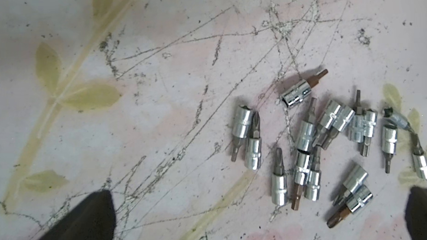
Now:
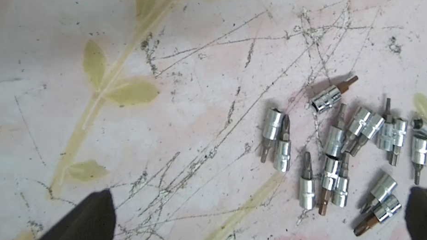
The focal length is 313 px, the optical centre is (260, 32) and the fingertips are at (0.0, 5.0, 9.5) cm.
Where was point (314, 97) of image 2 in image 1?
[284, 92]
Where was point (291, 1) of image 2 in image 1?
out of view
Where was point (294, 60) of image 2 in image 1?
[263, 56]
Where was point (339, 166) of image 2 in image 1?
[310, 160]
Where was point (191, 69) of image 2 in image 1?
[155, 69]
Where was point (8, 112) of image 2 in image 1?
out of view
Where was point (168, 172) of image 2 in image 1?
[134, 177]
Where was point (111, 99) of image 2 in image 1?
[69, 104]
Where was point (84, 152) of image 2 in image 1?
[40, 162]
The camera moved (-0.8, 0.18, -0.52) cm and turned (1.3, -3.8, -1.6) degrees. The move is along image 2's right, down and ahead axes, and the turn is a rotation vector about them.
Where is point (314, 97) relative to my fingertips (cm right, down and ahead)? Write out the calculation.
Same point in image 1: (284, 92)
Lens distortion: small
Without the rotation = (284, 92) rotated by (-1.3, 3.8, 1.6) degrees = (303, 101)
Shift in x = 303 - 314 = -11 px
Pixels from centre = 303 - 260 = 43 px
Depth = (focal length · move right - pixels from centre · move ahead) / shift = (313 · (-0.8) - 43 · (-0.52)) / (-11) = (-250.4 - (-22.36)) / (-11) = -228.04 / (-11) = 20.7 cm
Right of the camera ≈ 3.6 cm
Down from the camera ≈ 4.0 cm
From the fingertips = (right, down, depth) - fingertips = (3.6, 4.0, 20.7) - (0.0, 5.0, 9.5) = (3.6, -1.0, 11.2) cm
Is that point where the fingertips would close? no
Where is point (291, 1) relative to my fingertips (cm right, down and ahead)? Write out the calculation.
Same point in image 1: out of view, so can't triangulate
Estimated depth ≈ 21.3 cm
Right of the camera = (x - centre x) · depth / focal length = (291 - 260) · 21.3 / 313 = 2.1 cm
Down from the camera = (y - centre y) · depth / focal length = (1 - 32) · 21.3 / 313 = -2.1 cm
From the fingertips = (right, down, depth) - fingertips = (2.1, -2.1, 21.3) - (0.0, 5.0, 9.5) = (2.1, -7.1, 11.8) cm
Is that point where the fingertips would close? no
